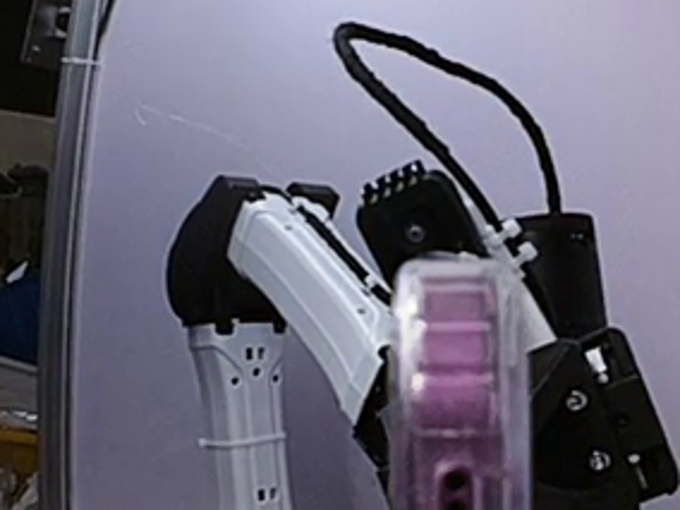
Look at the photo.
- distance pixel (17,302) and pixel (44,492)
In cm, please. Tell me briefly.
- About 29.0 cm apart.
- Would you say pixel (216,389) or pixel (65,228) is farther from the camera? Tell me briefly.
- Pixel (65,228), by depth.
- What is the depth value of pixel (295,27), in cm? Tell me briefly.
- 75.0 cm.
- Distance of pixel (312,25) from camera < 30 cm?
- No
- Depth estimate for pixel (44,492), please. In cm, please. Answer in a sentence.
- It's roughly 81.6 cm from the lens.
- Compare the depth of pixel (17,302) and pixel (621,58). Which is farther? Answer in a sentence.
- Pixel (17,302) is the farther one.
